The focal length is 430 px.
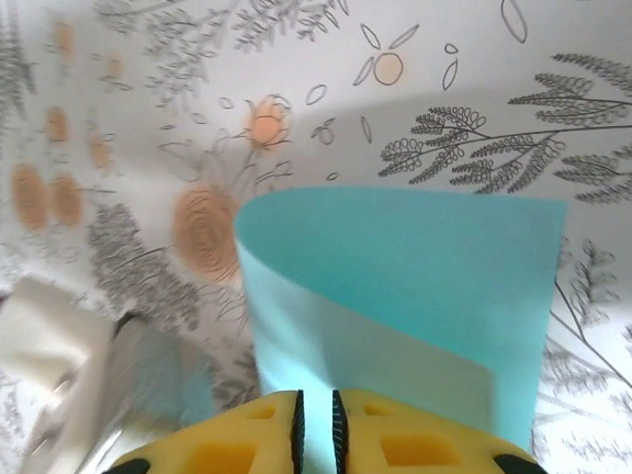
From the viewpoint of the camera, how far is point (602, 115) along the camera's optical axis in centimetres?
10.3

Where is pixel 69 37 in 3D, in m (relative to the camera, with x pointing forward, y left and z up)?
(0.207, 0.120, 0.097)

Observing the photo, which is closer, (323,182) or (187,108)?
(323,182)

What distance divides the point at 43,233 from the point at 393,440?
0.836ft

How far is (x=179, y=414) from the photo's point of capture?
3.89 inches

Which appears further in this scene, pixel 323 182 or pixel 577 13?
pixel 323 182

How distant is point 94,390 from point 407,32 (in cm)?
12.4

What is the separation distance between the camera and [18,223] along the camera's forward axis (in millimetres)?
266

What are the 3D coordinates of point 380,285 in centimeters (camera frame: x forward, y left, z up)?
(11.9, -1.8, -1.4)

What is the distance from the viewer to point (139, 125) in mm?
191

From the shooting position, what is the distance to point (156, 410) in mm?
96

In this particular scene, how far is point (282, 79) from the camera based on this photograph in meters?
0.148

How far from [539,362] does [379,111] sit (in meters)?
0.086

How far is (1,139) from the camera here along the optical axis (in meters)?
0.259

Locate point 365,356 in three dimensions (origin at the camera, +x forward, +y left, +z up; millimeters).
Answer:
(102, -12, -28)

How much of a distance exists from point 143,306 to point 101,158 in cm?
7.6

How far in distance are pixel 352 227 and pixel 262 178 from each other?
5.2 centimetres

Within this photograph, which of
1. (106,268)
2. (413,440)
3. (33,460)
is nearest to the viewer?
(413,440)

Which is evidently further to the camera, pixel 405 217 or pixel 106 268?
pixel 106 268

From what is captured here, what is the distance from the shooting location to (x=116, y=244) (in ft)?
0.704

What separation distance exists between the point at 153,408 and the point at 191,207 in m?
0.102

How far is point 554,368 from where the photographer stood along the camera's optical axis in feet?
0.386

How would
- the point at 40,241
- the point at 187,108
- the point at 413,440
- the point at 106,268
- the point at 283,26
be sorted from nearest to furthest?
the point at 413,440 < the point at 283,26 < the point at 187,108 < the point at 106,268 < the point at 40,241
